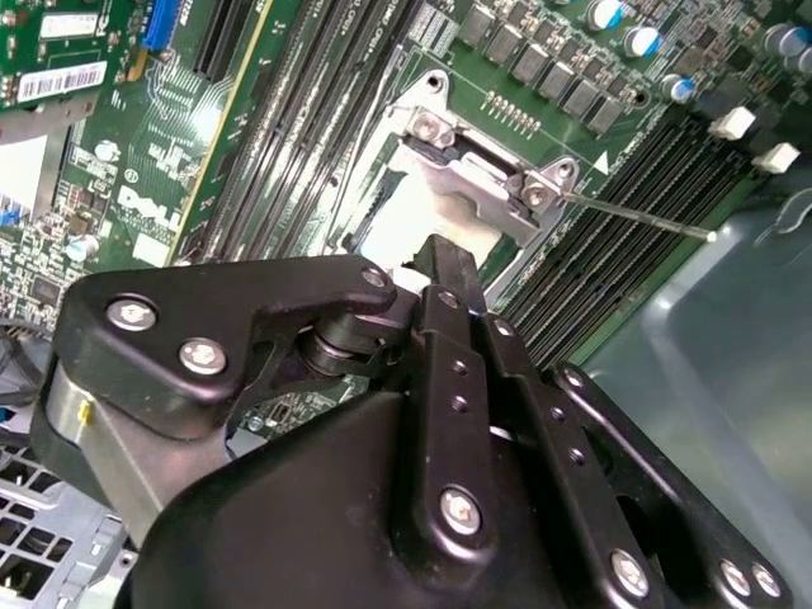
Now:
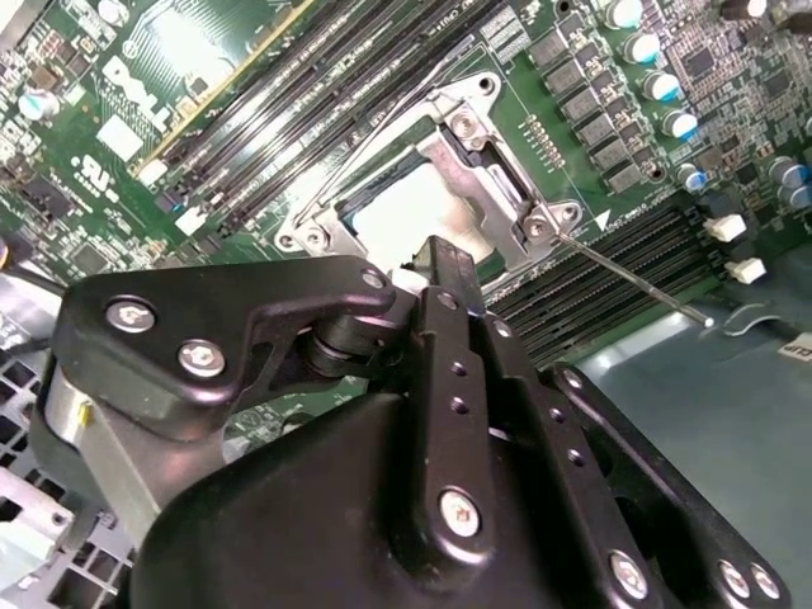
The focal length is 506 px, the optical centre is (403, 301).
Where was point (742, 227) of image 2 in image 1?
[751, 118]
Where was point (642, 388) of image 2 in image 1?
[707, 318]
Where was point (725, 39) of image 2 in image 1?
out of view
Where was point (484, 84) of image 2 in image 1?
[432, 83]
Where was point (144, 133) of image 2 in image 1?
[166, 240]
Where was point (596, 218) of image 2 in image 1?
[596, 165]
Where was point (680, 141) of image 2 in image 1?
[650, 56]
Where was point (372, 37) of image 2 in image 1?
[316, 84]
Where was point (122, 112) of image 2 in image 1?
[144, 228]
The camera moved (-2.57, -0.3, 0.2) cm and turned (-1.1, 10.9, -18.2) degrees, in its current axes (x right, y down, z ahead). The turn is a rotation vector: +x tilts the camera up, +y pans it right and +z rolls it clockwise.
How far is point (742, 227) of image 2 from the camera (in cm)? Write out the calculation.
Match in image 1: (751, 118)
Lens distortion: small
With the camera's turn undone = (751, 118) rotated by (1.1, -10.9, 18.2) degrees = (662, 219)
Parallax in x = 662 - 742 = -80 px
Pixels from centre = 662 - 403 = 259 px
Depth = (focal length × move right - pixels from centre × move ahead) / parallax = (506 × (-2.57) - 259 × 0.2) / (-80) = (-1300.42 - 51.8) / (-80) = -1352.22 / (-80) = 16.9 cm
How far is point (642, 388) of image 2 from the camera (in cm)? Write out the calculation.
Match in image 1: (707, 318)
Lens distortion: small
With the camera's turn undone = (707, 318) rotated by (1.1, -10.9, 18.2) degrees = (572, 379)
Parallax in x = 572 - 642 = -70 px
Pixels from centre = 572 - 403 = 169 px
Depth = (focal length × move right - pixels from centre × move ahead) / parallax = (506 × (-2.57) - 169 × 0.2) / (-70) = (-1300.42 - 33.8) / (-70) = -1334.22 / (-70) = 19.1 cm
